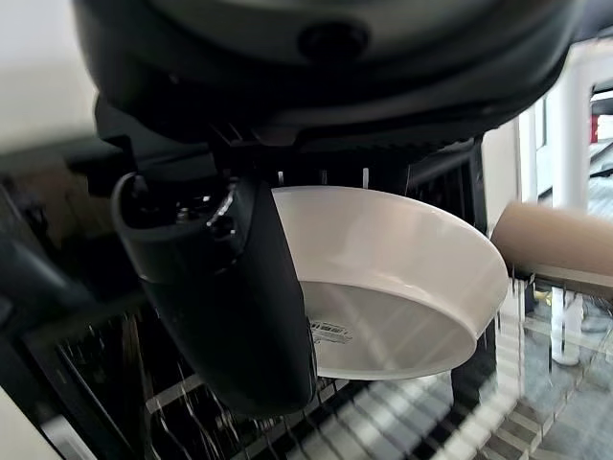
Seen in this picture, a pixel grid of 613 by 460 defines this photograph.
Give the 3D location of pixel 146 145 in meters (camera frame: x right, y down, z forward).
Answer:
(-0.030, -0.018, 0.055)

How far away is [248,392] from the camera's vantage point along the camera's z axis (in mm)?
72

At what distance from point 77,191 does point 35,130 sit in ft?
0.113

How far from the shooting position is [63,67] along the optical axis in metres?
0.150

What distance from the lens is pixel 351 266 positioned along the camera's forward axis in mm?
99

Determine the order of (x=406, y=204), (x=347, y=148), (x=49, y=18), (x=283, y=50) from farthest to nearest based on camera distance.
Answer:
(x=49, y=18) > (x=406, y=204) > (x=347, y=148) > (x=283, y=50)

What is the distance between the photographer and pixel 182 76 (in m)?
0.043

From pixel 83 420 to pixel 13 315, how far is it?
8.2 cm

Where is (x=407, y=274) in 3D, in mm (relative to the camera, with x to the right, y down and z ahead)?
(37, 12, 102)

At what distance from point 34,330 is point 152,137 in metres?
0.182

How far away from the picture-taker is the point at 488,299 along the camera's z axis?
0.118 m

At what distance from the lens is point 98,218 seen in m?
0.168

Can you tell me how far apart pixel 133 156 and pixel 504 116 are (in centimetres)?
7.1

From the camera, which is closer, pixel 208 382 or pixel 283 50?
pixel 283 50

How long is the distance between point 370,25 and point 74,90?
0.602ft

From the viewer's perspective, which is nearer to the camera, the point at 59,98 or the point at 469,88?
the point at 469,88

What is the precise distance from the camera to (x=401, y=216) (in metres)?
0.103

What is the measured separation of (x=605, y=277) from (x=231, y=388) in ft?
0.987

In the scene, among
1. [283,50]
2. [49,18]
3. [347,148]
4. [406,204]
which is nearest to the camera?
[283,50]

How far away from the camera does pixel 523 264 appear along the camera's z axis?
0.266 meters

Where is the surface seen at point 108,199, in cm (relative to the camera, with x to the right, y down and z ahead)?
(-11.6, -2.4, 16.9)

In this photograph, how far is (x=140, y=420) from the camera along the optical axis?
0.668 ft

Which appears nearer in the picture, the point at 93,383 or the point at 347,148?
the point at 347,148
